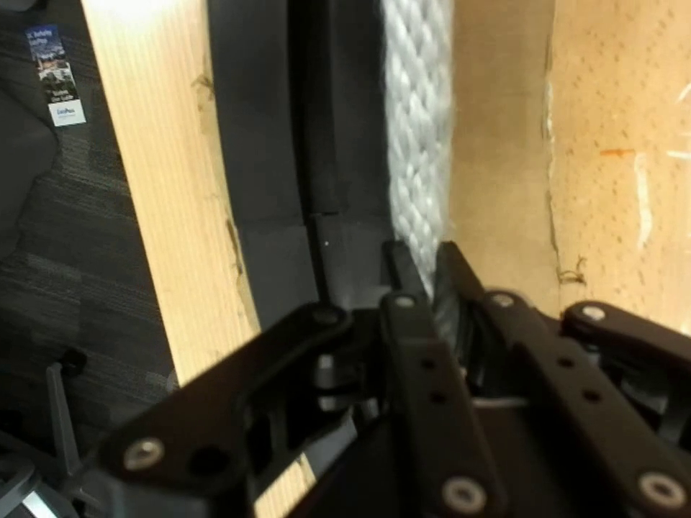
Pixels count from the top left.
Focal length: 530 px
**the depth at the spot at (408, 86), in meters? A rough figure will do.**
Around 0.15 m

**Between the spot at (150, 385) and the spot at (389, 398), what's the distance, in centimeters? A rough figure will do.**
Around 153 cm

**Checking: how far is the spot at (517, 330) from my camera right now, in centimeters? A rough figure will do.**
Around 11 cm

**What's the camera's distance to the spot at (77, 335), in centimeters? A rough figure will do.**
Around 148 cm

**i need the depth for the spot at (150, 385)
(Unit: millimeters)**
Around 1489 mm

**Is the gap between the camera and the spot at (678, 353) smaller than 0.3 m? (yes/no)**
Yes

